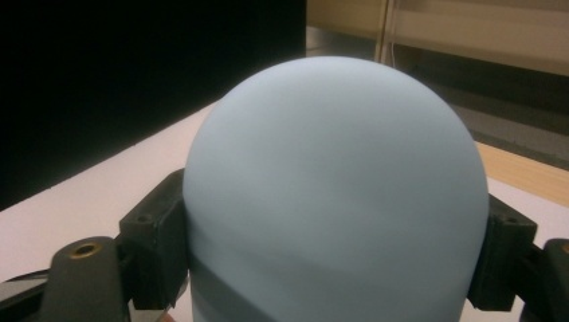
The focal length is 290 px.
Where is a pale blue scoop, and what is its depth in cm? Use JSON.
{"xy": [336, 193], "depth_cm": 6.5}
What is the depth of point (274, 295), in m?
0.068
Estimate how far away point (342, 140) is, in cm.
6.6
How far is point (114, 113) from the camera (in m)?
1.071
